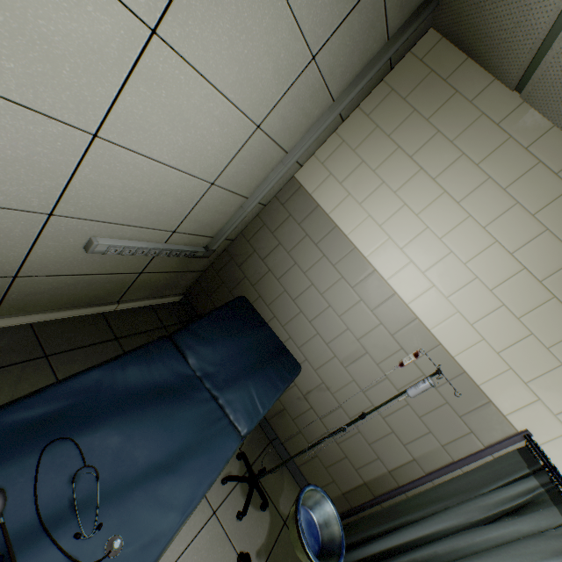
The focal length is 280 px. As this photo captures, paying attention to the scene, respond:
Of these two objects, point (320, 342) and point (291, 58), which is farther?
point (320, 342)

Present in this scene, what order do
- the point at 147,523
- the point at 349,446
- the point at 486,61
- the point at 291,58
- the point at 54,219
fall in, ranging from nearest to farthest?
1. the point at 147,523
2. the point at 54,219
3. the point at 291,58
4. the point at 486,61
5. the point at 349,446

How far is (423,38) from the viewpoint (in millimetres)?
2105

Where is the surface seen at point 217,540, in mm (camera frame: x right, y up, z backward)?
(-428, -1744, -1889)

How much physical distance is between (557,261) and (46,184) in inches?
117

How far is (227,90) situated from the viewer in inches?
57.6

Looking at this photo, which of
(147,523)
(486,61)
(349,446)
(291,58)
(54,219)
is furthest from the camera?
(349,446)

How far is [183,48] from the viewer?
1.18 m

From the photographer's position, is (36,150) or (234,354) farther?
(234,354)

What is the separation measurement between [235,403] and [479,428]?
1817 millimetres

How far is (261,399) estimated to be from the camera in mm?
1764

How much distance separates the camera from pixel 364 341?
94.0 inches

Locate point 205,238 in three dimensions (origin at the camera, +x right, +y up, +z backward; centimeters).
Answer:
(-67, 38, -251)

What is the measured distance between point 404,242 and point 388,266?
0.22 metres

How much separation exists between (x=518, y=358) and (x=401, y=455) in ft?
3.82

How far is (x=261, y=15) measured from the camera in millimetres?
1266

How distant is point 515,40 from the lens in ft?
5.24

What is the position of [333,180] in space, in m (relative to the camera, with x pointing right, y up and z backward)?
(0.45, 0.87, -2.43)

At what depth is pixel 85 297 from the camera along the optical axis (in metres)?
2.12

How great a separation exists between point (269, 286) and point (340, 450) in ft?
5.31

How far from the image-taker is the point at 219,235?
2.55 meters

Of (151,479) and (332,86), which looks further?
(332,86)

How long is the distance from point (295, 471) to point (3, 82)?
3228 mm
